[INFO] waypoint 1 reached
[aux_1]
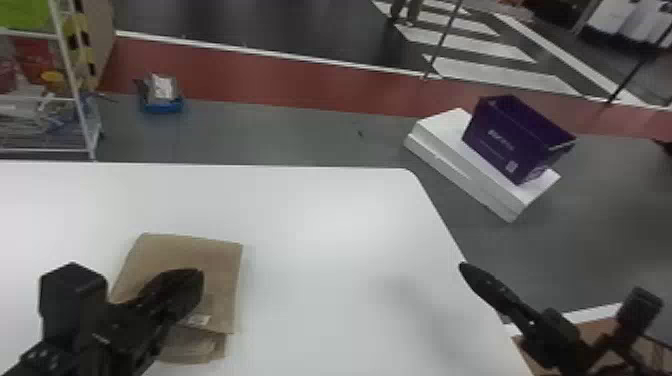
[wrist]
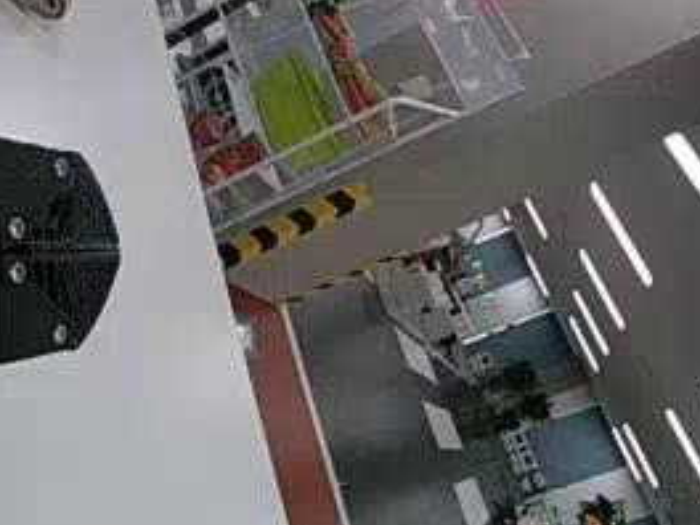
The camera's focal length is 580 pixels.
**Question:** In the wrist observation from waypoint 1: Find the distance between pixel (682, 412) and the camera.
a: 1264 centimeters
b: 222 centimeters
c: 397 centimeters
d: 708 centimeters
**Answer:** d

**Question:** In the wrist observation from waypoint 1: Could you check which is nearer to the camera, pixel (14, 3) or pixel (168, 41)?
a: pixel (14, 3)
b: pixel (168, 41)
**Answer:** a

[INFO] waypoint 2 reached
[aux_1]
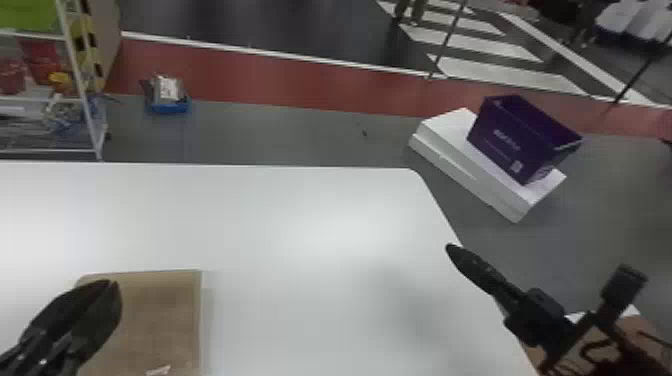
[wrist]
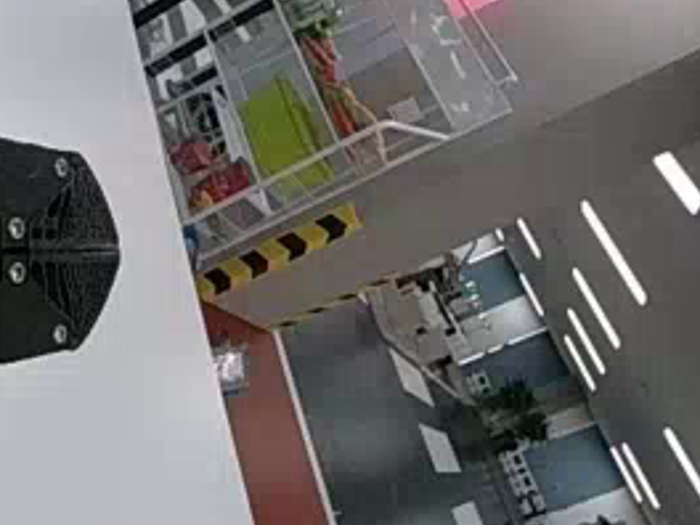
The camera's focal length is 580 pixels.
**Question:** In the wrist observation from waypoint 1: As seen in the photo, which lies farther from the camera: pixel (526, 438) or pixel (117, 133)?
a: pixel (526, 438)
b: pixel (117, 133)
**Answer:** a

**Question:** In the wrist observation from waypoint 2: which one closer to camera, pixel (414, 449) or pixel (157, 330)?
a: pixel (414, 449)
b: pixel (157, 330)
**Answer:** b

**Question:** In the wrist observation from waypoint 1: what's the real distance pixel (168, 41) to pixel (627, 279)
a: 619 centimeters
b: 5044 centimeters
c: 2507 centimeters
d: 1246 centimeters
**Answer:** a

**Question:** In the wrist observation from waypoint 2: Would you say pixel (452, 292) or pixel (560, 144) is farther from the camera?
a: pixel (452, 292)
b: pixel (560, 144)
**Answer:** a

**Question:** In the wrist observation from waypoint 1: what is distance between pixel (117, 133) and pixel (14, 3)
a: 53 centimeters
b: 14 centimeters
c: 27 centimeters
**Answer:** b

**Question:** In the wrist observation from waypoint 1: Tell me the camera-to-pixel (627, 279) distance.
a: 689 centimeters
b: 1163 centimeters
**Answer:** a

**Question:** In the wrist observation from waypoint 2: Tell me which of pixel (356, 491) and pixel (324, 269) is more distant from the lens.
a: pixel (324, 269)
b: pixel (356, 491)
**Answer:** b

